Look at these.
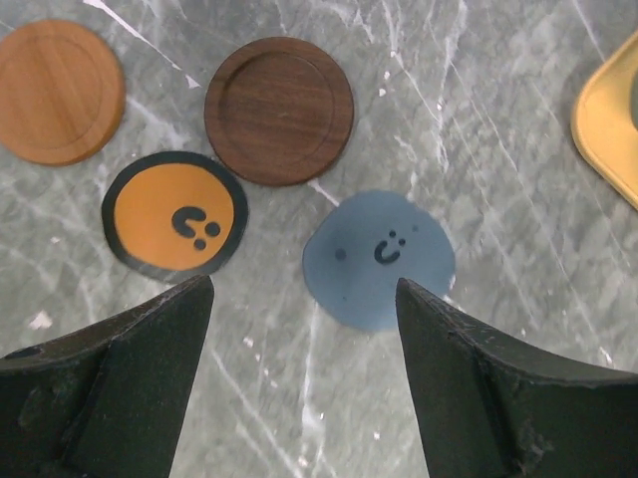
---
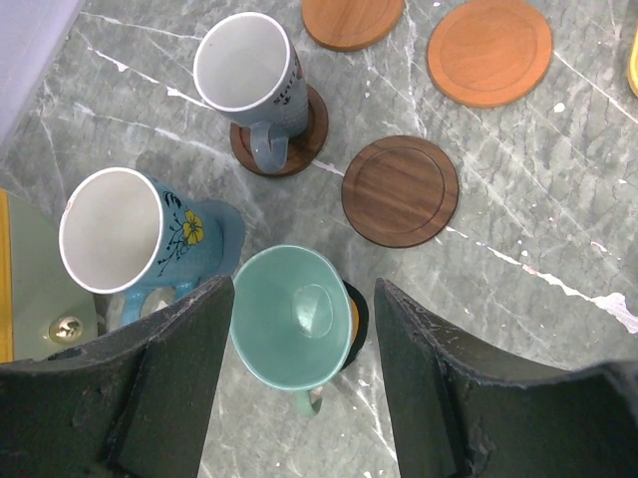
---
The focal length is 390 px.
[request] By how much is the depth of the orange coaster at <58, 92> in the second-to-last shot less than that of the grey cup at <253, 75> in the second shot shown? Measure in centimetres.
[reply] 6.2
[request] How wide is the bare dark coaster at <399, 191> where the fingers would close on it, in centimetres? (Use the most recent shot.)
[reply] 9.0
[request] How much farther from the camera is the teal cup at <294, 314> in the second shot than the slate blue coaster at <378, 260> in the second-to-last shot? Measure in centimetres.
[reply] 7.6
